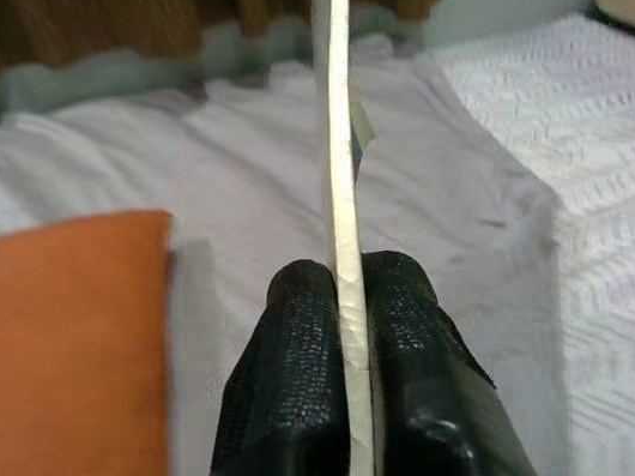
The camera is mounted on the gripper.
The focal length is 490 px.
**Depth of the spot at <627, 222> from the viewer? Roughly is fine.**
52 cm

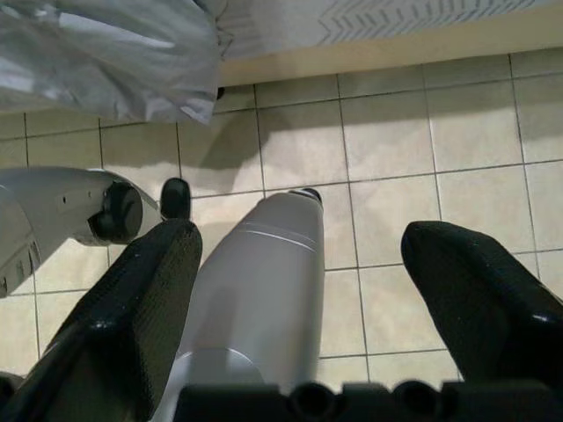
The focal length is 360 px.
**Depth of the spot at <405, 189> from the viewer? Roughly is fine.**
72 cm

